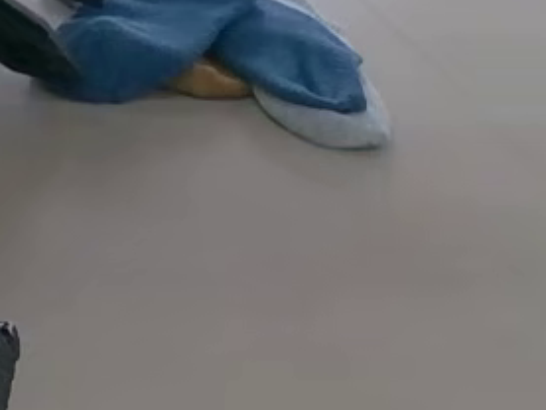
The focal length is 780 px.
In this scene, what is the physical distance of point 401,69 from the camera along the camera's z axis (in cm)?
53.7

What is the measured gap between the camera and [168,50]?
0.399 m

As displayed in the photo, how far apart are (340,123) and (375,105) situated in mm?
30

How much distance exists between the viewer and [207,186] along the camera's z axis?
34.4 cm

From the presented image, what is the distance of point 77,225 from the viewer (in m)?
0.293

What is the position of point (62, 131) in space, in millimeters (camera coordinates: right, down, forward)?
(-95, -33, 348)

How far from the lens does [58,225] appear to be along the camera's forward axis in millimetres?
289

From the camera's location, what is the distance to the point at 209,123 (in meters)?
0.396

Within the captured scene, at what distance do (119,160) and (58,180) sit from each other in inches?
1.34

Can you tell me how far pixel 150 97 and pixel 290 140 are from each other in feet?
0.246

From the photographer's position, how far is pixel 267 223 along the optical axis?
1.090ft

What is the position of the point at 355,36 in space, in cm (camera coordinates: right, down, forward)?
(5.8, -11.9, 57.1)

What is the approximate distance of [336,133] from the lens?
0.407 metres

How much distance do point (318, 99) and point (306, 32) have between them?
6.7 centimetres

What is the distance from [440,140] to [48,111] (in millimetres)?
223

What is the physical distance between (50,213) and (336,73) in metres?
0.203

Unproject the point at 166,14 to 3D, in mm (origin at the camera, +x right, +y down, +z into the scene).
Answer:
(-61, -107, 448)

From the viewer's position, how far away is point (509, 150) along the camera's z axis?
47.5cm
